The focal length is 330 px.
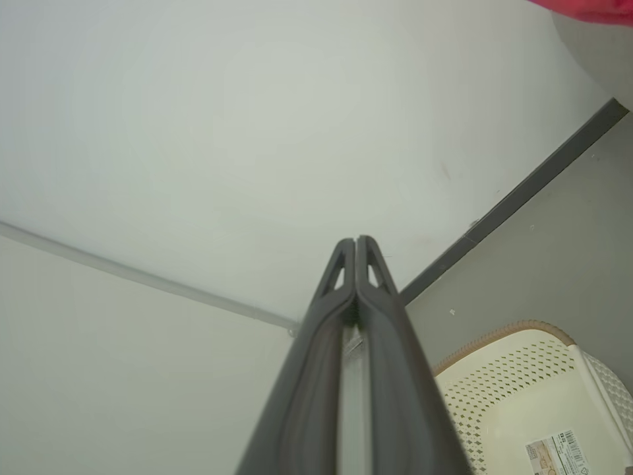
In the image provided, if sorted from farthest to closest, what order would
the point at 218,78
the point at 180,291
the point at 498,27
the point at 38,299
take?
the point at 180,291 → the point at 38,299 → the point at 218,78 → the point at 498,27

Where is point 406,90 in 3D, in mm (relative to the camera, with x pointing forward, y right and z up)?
(497, 139, 228)

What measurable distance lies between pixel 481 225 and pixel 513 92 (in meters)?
0.270

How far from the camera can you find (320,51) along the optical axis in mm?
474

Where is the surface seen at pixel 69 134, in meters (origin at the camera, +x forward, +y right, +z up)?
(0.601, -0.439, 0.184)

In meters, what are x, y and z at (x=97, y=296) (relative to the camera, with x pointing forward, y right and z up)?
(0.737, -0.475, -0.128)

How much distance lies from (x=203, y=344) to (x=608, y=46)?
2.801 feet

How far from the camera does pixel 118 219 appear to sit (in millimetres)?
736

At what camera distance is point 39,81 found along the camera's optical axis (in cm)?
53.8

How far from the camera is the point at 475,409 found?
0.518m

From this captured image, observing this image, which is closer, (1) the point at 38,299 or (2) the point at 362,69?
(2) the point at 362,69

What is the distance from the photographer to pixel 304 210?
26.78 inches

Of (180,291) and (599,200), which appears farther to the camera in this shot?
(180,291)

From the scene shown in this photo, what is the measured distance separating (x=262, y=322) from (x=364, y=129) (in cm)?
57.2

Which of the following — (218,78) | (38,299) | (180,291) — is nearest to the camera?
(218,78)

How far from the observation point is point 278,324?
0.898 metres

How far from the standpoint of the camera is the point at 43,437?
55.9 cm

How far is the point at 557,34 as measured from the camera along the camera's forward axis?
0.422 metres

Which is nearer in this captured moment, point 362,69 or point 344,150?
point 362,69

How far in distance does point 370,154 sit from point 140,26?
396 millimetres

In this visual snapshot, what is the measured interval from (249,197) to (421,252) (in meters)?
0.394

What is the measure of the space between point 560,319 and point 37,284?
970 mm

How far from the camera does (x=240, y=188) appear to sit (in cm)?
65.6
